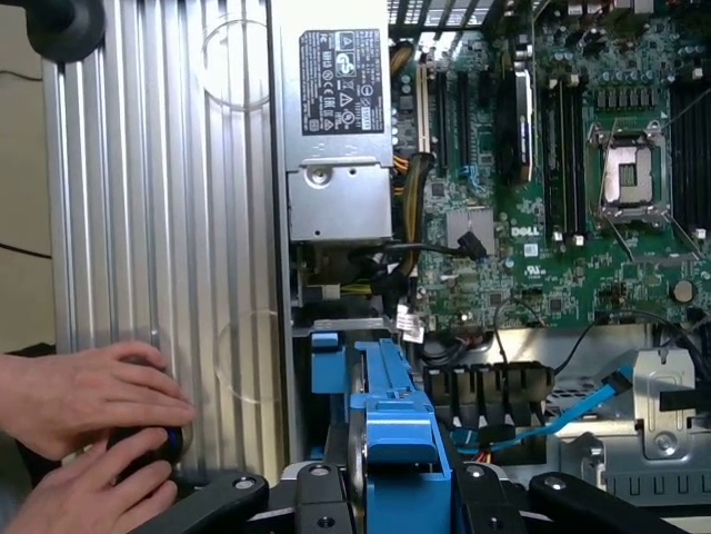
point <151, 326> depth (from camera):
17 inches
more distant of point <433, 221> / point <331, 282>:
point <433, 221>
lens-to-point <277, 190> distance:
10 inches
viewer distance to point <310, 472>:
4 inches
